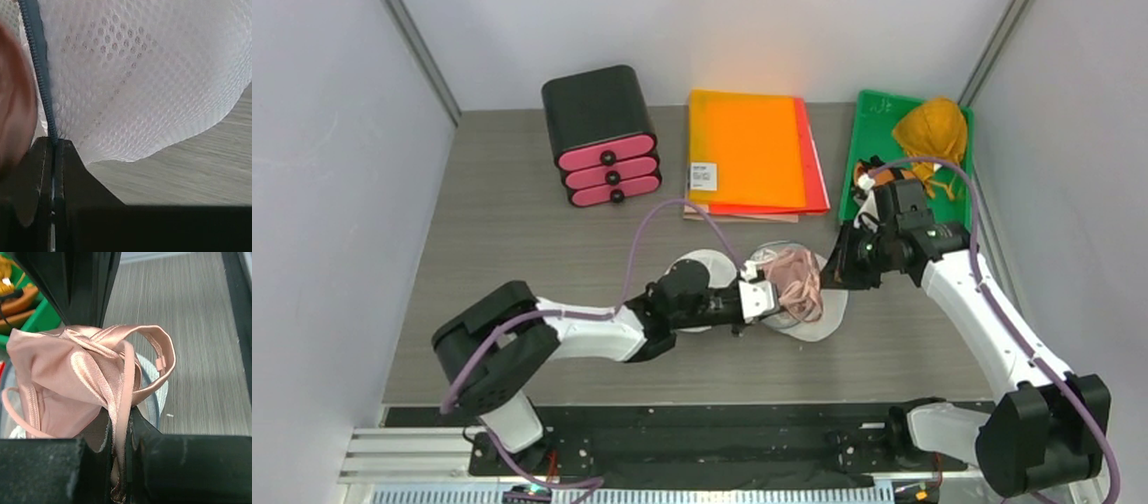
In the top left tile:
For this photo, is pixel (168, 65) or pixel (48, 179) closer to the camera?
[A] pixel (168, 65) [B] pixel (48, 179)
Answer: B
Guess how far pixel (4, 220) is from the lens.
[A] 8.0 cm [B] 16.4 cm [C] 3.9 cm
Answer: C
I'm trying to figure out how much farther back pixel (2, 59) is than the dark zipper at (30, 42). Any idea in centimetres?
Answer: 2.1 cm
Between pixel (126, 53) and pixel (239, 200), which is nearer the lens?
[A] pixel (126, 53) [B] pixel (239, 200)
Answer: A
